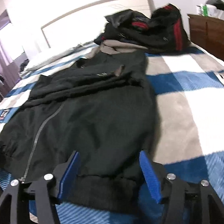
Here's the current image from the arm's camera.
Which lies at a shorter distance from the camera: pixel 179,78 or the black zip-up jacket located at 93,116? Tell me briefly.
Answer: The black zip-up jacket located at 93,116.
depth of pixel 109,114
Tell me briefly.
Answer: Depth: 11.0 in.
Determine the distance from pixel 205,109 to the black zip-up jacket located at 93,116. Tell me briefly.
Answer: The distance is about 10.2 in.
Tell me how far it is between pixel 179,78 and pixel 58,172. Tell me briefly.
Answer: It comes to 15.5 in.
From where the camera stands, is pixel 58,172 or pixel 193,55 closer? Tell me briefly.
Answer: Going with pixel 58,172.
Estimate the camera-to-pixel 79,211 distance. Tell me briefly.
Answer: Its depth is about 5.6 in.
